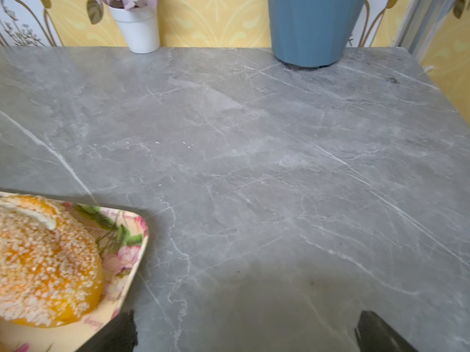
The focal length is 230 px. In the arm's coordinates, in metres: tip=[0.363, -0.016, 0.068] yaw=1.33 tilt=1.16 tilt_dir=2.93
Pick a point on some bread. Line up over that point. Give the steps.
Bread: pixel (10, 253)
Spot straight below the gripper: (249, 349)
Error right in the picture ≈ -0.132 m
Error up in the picture ≈ 0.035 m
Picture right, in the arm's axes = (cos(yaw), sin(yaw)) = (cos(1.33), sin(1.33)) = (0.238, 0.971)
Picture up, in the arm's axes = (-sin(yaw), cos(yaw)) = (-0.971, 0.238)
Move = error right × picture right + error up × picture up = -0.132 × (0.238, 0.971) + 0.035 × (-0.971, 0.238) = (-0.065, -0.120) m
New position = tip + move = (0.363, -0.016) + (-0.065, -0.120) = (0.298, -0.136) m
Length of the move = √((-0.065)² + (-0.120)²) = 0.136 m
Lined up to begin with (within 0.02 m)? 0.136 ≥ 0.02, so no
